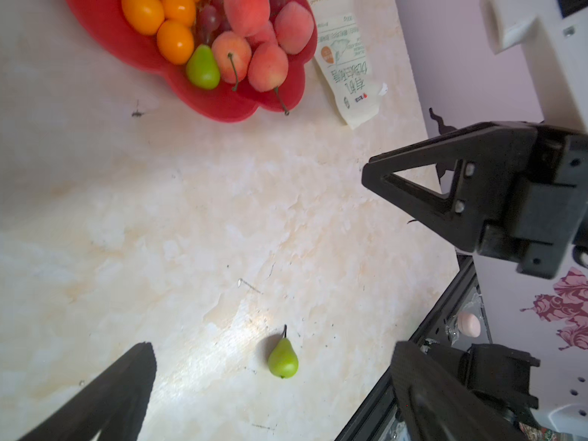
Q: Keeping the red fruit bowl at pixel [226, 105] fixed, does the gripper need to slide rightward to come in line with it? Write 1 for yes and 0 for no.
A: 0
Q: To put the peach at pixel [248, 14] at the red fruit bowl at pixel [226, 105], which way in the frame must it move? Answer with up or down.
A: down
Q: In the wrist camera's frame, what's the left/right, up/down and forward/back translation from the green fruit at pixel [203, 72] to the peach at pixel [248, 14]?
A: right: 4.4 cm, up: 4.2 cm, back: 1.3 cm
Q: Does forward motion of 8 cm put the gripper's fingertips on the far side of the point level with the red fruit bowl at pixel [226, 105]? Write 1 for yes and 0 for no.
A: 0
